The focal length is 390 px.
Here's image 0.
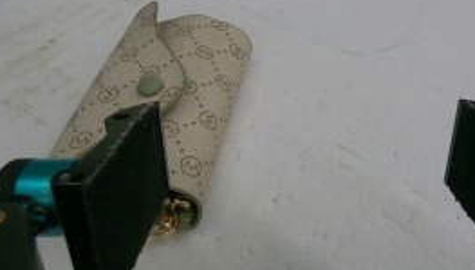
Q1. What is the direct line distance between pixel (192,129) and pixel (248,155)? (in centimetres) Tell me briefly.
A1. Just about 3.2 cm.

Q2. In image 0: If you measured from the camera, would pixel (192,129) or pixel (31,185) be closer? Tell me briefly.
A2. Pixel (31,185), it seems.

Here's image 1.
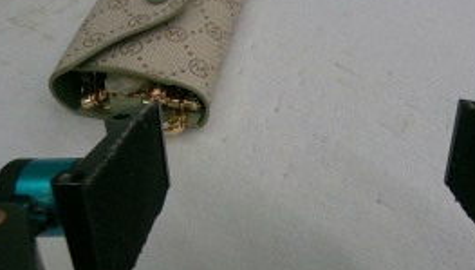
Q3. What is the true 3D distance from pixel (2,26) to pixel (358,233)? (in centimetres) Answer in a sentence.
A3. That's roughly 19.0 cm.

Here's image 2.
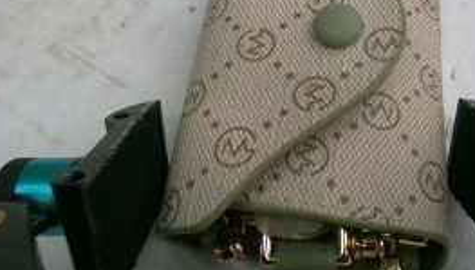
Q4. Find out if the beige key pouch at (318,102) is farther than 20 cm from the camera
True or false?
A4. false

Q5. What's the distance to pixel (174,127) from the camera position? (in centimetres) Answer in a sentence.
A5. The camera is 10.8 cm from pixel (174,127).

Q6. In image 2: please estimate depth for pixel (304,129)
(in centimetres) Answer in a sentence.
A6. The camera is 7.2 cm from pixel (304,129).

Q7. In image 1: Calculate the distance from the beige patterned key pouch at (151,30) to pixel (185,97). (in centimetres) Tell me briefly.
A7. Around 3.0 cm, point to point.

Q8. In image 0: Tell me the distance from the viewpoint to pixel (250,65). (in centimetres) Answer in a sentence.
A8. I'd estimate 21.7 cm.

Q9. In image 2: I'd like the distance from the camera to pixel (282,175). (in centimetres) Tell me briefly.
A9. 7.4 cm.

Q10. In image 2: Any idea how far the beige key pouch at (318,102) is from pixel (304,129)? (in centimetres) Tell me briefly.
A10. 0.7 cm

